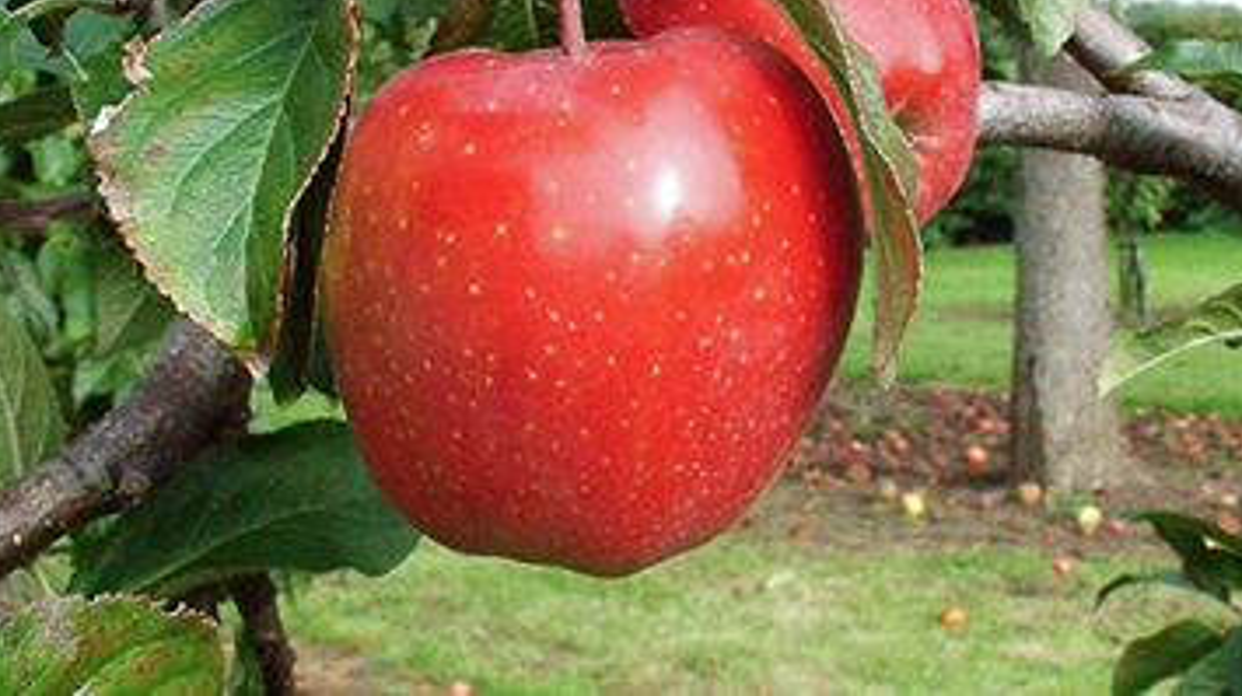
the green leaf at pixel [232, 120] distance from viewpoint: 410 mm
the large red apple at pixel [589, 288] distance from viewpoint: 421 mm
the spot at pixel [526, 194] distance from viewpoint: 421 mm
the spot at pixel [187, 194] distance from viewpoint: 404 mm
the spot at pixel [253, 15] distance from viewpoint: 420 mm
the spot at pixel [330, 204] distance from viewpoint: 435 mm
